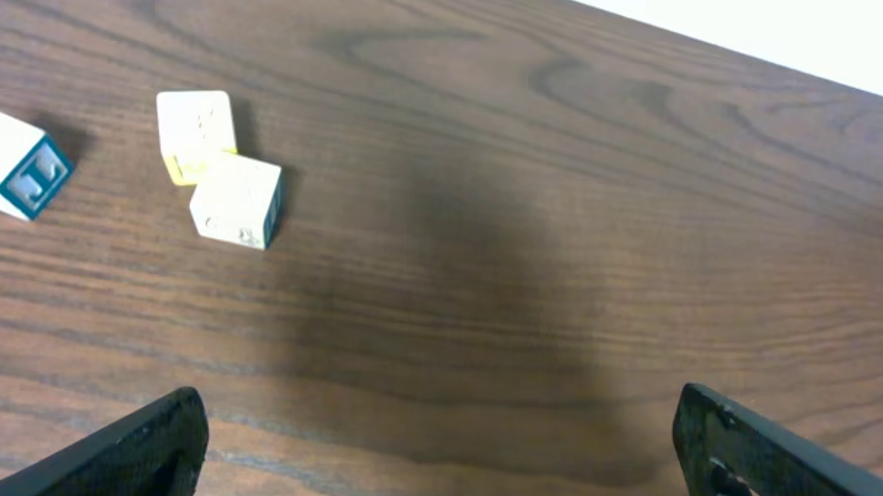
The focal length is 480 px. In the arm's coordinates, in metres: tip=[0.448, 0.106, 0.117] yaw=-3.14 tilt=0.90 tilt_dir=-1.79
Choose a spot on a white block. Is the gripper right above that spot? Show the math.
White block: at (235, 204)
Where the gripper would land: (354, 455)
Offset right in the image ≈ -0.061 m
Offset up in the image ≈ 0.095 m
Image right, in the arm's axes = (cos(yaw), sin(yaw)) = (cos(-3.14), sin(-3.14)) = (-1.000, -0.002)
Image up, in the arm's axes = (-sin(yaw), cos(yaw)) = (0.002, -1.000)
Move = offset right × image right + offset up × image up = -0.061 × (-1.000, -0.002) + 0.095 × (0.002, -1.000) = (0.061, -0.095) m
New position = tip + move = (0.448, 0.106) + (0.061, -0.095) = (0.509, 0.011) m
Length of the move = √(0.061² + (-0.095)²) = 0.113 m
Lined up (within 0.02 m)? 0.113 ≥ 0.02, so no
